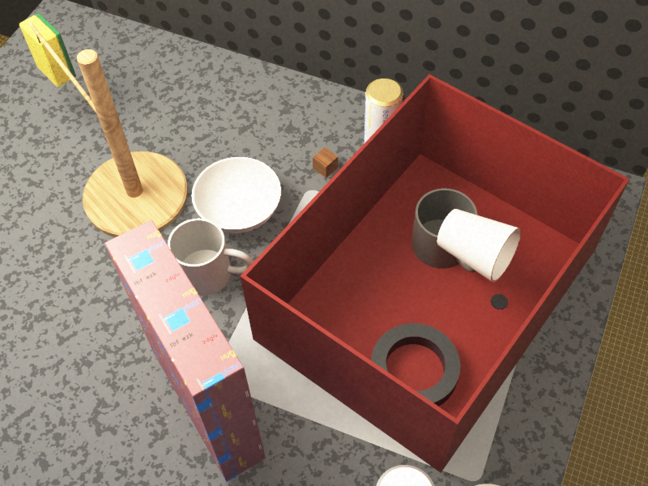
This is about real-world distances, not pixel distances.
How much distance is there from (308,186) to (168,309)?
1.529ft

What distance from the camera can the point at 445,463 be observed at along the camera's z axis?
1.006 meters

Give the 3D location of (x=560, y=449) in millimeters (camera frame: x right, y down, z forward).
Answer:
(294, 256, 1031)

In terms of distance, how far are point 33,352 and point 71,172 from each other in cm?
30.3

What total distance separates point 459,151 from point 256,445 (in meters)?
0.519

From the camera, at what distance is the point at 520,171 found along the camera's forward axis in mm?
1156

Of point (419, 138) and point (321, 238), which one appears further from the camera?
point (419, 138)

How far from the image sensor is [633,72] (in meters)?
1.246

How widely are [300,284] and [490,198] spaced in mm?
317

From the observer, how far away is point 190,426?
1.055 m

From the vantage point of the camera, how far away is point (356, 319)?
3.699 feet

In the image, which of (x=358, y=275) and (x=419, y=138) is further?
(x=419, y=138)

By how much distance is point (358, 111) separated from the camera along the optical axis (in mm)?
1331

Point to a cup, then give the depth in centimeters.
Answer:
(479, 242), 102.7 centimeters

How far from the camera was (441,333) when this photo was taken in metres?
1.088

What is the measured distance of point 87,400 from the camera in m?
1.075

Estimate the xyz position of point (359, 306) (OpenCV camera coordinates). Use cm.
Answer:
(4.8, 8.7, 113.8)

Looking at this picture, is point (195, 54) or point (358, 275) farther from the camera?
point (195, 54)
